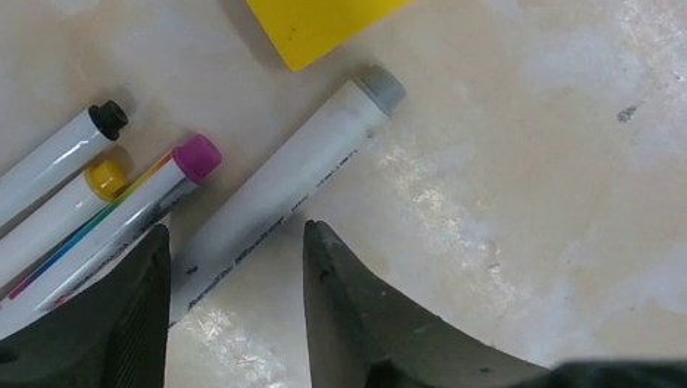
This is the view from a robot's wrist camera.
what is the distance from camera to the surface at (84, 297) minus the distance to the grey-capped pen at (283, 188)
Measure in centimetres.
-5.0
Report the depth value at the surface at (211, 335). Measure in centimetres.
16.2
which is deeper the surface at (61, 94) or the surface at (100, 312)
surface at (61, 94)
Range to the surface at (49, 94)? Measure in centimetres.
14.2
